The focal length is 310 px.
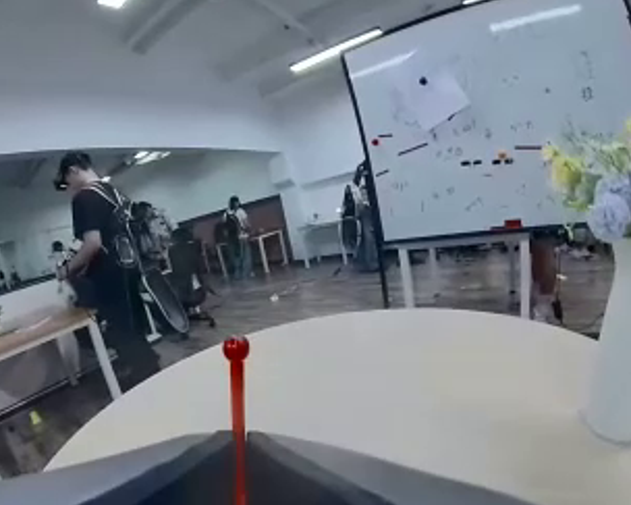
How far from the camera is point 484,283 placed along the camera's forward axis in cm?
289.8

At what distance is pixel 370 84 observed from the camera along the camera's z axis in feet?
4.22

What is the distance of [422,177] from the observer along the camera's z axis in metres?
1.28

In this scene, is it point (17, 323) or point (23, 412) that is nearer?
point (17, 323)

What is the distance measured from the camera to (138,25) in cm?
249.3

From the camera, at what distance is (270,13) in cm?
307.5

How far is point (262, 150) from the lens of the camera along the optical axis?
4386 mm

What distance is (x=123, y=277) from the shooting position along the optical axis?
1516 millimetres

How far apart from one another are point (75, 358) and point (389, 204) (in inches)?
99.57

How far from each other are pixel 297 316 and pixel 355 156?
2641 millimetres

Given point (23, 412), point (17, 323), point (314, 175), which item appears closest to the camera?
point (17, 323)

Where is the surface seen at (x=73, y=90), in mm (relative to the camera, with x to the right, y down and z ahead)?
(-2089, -1536, 2146)

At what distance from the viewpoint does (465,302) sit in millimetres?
2574

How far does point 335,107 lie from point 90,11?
3271 mm

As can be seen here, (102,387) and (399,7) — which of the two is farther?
(399,7)

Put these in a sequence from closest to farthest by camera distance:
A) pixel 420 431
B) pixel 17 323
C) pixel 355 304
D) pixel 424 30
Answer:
pixel 420 431 < pixel 424 30 < pixel 17 323 < pixel 355 304

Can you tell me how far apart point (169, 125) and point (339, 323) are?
3.19 meters

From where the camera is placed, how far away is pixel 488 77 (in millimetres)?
1064

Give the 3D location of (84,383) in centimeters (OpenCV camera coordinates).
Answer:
(-182.8, 105.3, 194.7)

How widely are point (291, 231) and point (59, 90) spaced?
140.49 inches

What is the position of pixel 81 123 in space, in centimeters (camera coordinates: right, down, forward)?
(-201.4, -121.1, 221.6)

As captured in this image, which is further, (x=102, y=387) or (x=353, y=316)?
(x=102, y=387)

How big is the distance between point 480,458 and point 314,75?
4.96 meters
